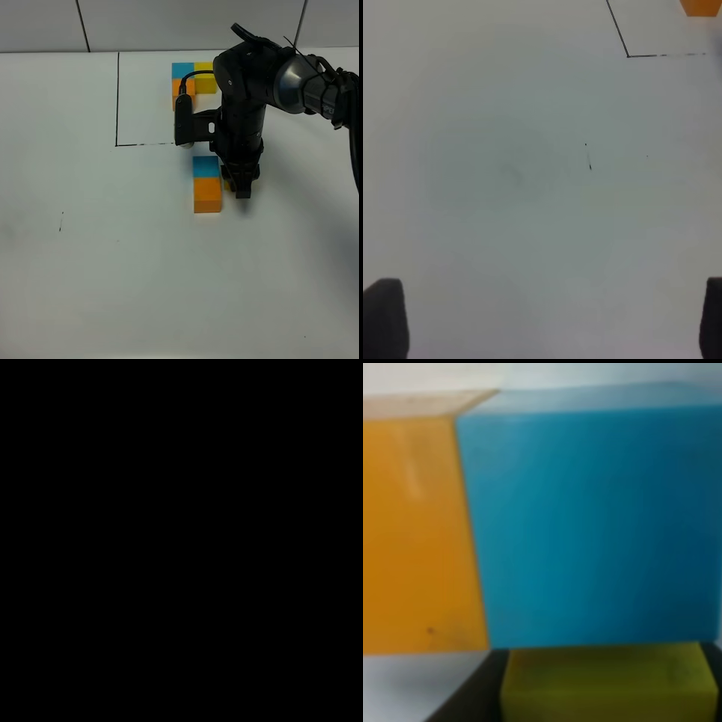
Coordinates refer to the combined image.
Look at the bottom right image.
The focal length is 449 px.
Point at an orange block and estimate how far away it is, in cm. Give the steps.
Position in the image: (404, 531)
Endpoints: (406, 419), (414, 652)
Size in the image = √((414 − 406)² + (652 − 419)²) = 233 px
Actual size ≈ 4.0 cm
Distance from the camera = focal length × actual size ÷ size in the image = 449 × 4.0 ÷ 233 = 7.7 cm
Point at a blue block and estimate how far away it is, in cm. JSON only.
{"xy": [599, 517], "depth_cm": 7.0}
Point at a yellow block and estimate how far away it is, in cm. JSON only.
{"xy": [608, 687], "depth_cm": 9.2}
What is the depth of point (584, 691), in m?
0.091
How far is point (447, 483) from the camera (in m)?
0.069
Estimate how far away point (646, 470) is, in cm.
6.8
